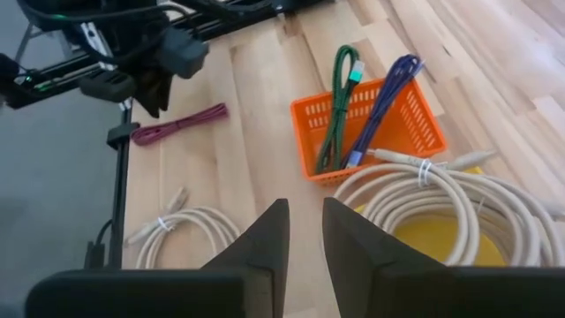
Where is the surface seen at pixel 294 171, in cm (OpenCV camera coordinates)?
(1.9, 1.4, 38.5)

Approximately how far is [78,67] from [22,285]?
4.608 feet

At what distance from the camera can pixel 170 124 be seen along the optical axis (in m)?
0.46

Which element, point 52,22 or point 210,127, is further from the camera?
point 210,127

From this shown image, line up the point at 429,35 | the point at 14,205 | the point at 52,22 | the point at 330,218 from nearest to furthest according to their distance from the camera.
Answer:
the point at 330,218 → the point at 52,22 → the point at 429,35 → the point at 14,205

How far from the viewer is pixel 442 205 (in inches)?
10.33

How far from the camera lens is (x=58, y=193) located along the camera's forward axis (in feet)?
5.28

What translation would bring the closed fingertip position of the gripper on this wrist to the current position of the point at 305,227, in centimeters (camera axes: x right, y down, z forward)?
(2.1, 6.2, 23.8)

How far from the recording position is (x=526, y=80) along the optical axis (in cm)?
36.8

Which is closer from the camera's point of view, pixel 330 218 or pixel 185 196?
pixel 330 218

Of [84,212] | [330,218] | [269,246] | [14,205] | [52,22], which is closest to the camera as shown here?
[269,246]

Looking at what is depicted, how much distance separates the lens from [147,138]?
1.517 ft

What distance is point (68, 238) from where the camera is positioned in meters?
1.45

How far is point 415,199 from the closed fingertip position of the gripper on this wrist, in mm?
195

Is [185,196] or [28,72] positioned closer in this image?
[185,196]

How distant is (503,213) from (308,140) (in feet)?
0.74

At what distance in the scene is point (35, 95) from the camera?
58.6cm

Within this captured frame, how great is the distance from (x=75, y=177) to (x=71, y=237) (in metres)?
0.36

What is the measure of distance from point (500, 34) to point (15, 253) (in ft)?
6.96

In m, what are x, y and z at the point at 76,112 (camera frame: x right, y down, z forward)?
(-1.368, -0.327, 1.906)

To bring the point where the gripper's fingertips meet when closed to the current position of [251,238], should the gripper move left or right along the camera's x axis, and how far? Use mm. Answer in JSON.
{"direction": "left", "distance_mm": 18}

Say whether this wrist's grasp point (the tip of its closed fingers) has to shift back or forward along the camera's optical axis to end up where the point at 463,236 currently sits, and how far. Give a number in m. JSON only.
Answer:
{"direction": "forward", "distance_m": 0.091}

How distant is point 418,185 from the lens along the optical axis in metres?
0.26

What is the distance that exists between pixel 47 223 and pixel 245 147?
167.5cm

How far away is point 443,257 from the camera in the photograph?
0.30 meters

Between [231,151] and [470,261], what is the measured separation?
1.040ft

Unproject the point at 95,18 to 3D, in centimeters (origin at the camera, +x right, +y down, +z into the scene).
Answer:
(-19.8, -15.4, 30.5)
